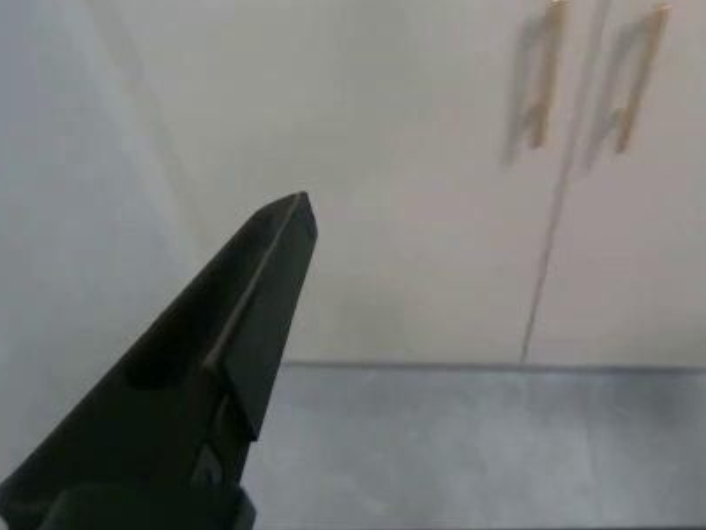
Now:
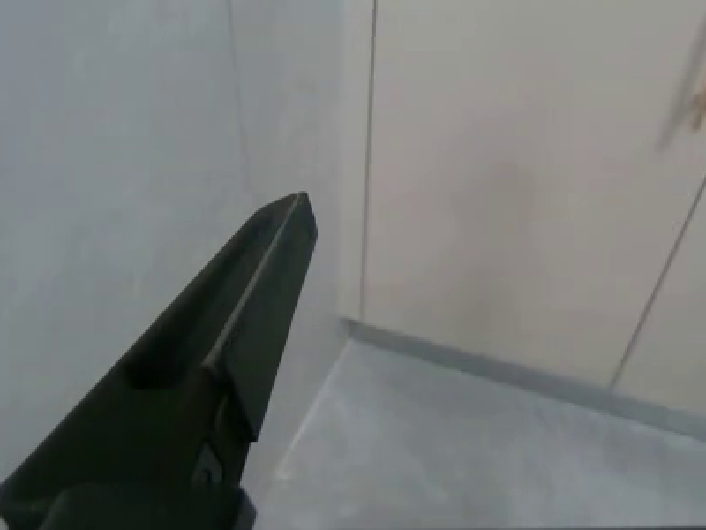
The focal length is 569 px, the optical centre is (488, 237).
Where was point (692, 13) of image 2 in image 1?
[504, 27]
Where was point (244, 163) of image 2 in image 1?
[26, 332]
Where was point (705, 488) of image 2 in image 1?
[624, 423]
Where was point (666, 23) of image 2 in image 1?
[478, 42]
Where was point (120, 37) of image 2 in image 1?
out of view
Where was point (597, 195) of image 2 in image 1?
[455, 212]
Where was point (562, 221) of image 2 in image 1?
[426, 241]
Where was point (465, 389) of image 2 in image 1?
[382, 386]
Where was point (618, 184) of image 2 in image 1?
[473, 200]
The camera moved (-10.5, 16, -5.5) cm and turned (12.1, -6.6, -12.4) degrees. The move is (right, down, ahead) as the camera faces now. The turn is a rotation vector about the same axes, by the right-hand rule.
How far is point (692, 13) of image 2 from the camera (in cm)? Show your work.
In image 1: (504, 27)
Lens distortion: small
With the camera's turn undone = (504, 27) rotated by (-12.1, 6.6, 12.4) degrees = (598, 168)
Parallax in y = 168 - 13 = 155 px
Pixels from centre = 168 - 237 = -69 px
Depth = (focal length * move down - pixels from centre * move ahead) / parallax = (569 * 16 - (-69) * (-5.5)) / 155 = (9104 - 379.5) / 155 = 8724.5 / 155 = 56.3 cm
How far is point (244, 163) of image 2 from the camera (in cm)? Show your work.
In image 1: (26, 332)
Lens distortion: too large to triangulate
Depth ≈ 50.7 cm
